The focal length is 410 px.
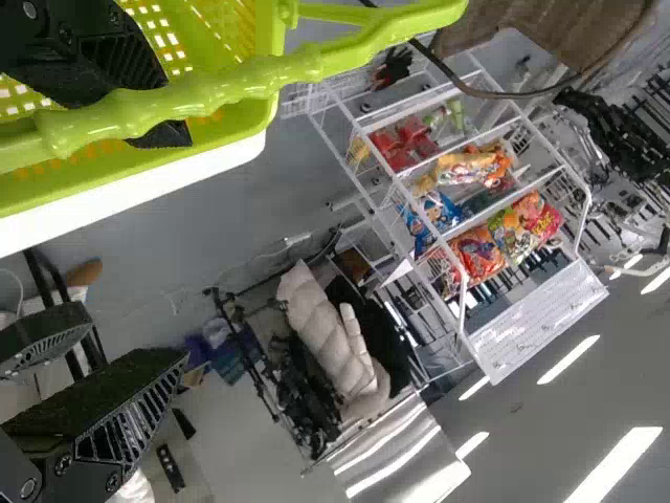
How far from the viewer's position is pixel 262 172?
7.686ft

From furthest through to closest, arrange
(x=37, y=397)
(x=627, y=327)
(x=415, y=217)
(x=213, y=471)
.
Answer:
1. (x=627, y=327)
2. (x=213, y=471)
3. (x=37, y=397)
4. (x=415, y=217)

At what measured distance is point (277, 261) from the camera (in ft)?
11.545

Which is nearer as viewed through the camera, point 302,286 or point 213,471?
point 302,286

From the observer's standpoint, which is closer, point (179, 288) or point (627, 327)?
point (179, 288)

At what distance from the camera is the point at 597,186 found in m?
3.108

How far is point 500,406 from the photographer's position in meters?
6.007

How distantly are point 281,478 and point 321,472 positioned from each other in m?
0.363

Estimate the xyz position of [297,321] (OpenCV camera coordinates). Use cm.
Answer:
(-28.8, 58.3, 326.0)

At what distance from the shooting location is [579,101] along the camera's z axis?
3.719 meters

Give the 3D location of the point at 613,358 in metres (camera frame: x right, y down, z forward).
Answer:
(3.454, 1.376, 5.026)

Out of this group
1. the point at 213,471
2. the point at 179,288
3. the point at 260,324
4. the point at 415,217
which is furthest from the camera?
the point at 213,471

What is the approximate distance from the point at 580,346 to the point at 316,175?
5.408m

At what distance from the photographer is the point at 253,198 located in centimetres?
252.0

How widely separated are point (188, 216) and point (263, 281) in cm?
147.8

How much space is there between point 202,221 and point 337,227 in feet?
4.894

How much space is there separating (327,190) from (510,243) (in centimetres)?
153.6

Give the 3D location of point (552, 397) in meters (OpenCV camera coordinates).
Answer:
(2.748, 1.893, 5.140)

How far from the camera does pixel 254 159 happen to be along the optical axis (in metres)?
2.216

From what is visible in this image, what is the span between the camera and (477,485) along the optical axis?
13.966 ft

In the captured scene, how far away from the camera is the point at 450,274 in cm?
152.9

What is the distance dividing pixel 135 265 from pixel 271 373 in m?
1.311
